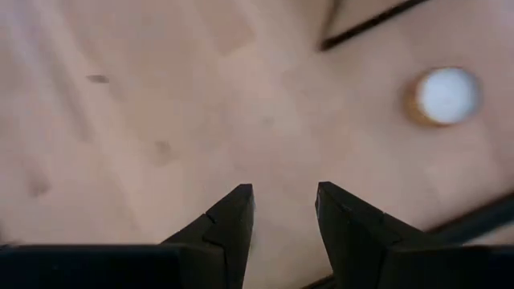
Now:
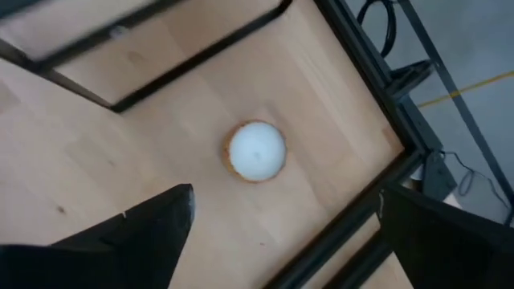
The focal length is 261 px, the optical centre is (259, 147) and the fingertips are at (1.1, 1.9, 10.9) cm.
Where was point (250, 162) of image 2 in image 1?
[440, 103]
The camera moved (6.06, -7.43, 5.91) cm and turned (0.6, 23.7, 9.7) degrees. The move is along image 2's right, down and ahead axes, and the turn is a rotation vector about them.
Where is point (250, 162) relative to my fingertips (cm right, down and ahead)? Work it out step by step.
Same point in image 1: (440, 103)
Lens distortion: small
Corrected for the turn = (440, 103) rotated by (-0.6, -23.7, -9.7) degrees = (302, 96)
Disparity in y = 96 - 162 = -66 px
Pixels from centre = 96 - 147 = -51 px
Depth = (focal length × move down - pixels from centre × move ahead) / disparity = (261 × (-7.43) - (-51) × 5.91) / (-66) = (-1939.23 - (-301.41)) / (-66) = -1637.82 / (-66) = 24.8 cm
Right of the camera = (x - centre x) × depth / focal length = (250 - 259) × 24.8 / 261 = -0.9 cm
Down from the camera = (y - centre y) × depth / focal length = (162 - 147) × 24.8 / 261 = 1.4 cm
Offset = (right, down, depth) - fingertips = (-0.9, 1.4, 24.8) - (1.1, 1.9, 10.9) = (-2.0, -0.5, 13.9) cm
If I closed now, would that point be between the fingertips? no
